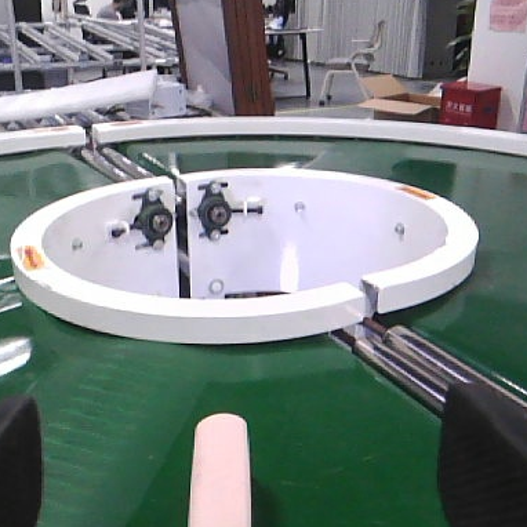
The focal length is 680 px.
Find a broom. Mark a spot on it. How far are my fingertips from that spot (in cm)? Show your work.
Where the fingertips would meet: pixel (235, 435), depth ≈ 12.0 cm
Broom: pixel (218, 498), depth ≈ 42.2 cm
Forward = object depth − fingertip depth = 42.2 − 12.0 = 30.2 cm
Right of the fingertips ≈ -1.0 cm
Down from the fingertips ≈ 11.4 cm
Total distance = √(forward² + right² + down²) = √(30.2² + (-1.0)² + 11.4²) = 32.3 cm
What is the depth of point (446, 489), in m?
0.11
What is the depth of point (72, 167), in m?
1.43
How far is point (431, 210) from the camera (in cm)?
104.0
